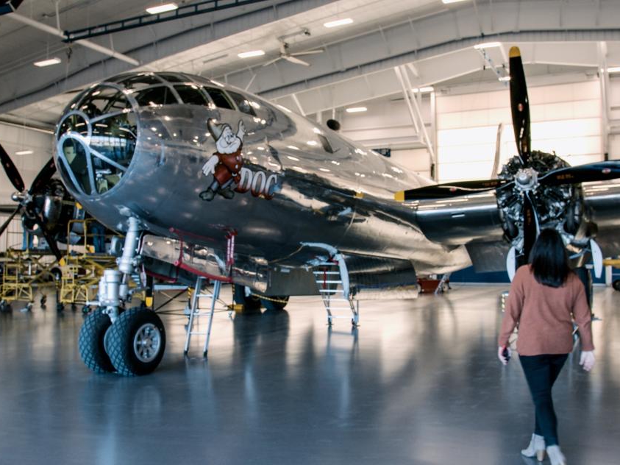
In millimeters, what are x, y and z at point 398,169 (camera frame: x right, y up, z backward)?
(1842, 1310, -12981)

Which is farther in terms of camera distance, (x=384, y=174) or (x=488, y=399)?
(x=384, y=174)

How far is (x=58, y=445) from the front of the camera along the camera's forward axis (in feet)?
16.3

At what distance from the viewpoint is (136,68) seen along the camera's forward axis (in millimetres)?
23155

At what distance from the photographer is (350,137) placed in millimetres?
38105

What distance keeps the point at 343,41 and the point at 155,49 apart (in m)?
7.94

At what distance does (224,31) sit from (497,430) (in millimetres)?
18132

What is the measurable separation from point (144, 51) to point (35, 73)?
24.2 ft

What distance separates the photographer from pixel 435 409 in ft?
19.7

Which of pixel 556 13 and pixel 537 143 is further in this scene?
pixel 537 143

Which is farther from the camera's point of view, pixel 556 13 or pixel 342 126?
pixel 342 126

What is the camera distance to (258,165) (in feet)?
27.5

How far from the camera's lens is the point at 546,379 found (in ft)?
13.8

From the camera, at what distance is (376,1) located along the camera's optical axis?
21.9 meters

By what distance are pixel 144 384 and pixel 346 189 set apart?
14.6 ft

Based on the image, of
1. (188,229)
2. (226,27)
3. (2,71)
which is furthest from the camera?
(2,71)

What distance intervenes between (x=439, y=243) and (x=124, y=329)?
24.0 ft

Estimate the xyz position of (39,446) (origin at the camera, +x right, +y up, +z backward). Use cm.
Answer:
(-211, -167, -493)

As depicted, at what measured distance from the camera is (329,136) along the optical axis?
1064 cm

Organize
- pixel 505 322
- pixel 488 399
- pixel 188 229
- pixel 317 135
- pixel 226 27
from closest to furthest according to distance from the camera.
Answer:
pixel 505 322 < pixel 488 399 < pixel 188 229 < pixel 317 135 < pixel 226 27

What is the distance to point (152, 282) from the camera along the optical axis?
1400 cm

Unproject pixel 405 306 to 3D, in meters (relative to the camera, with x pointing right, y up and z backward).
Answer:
(3.20, -2.47, -20.78)

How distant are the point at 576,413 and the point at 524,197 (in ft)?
14.0
